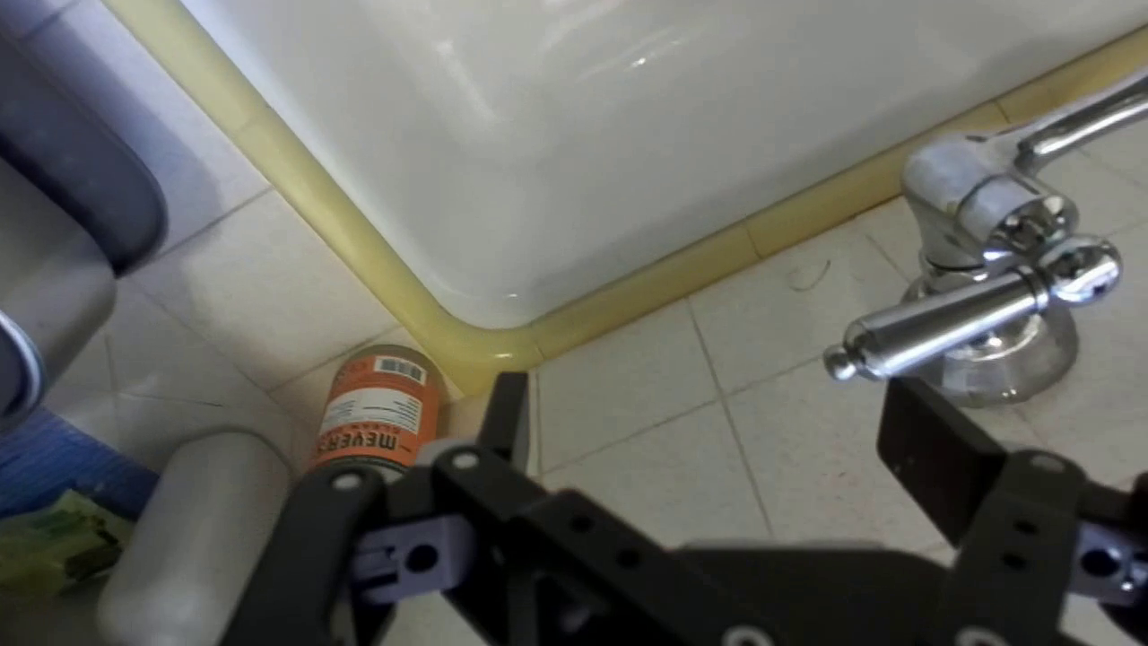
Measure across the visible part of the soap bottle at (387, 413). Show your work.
Physical size ≈ 6.6 cm
Edge pixels: (328, 398), (440, 427)
Size in the image = √((440 - 328)² + (427 - 398)²) = 116 px
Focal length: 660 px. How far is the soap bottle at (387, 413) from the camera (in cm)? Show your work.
Depth = focal length × physical size / size in the image = 660 × 6.6 / 116 = 37.6 cm
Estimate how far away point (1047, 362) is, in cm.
26.4
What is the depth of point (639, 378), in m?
0.38
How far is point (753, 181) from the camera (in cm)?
40.7
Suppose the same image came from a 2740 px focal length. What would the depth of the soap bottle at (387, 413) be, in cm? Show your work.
Depth = focal length × physical size / size in the image = 2740 × 6.6 / 116 = 155.9 cm
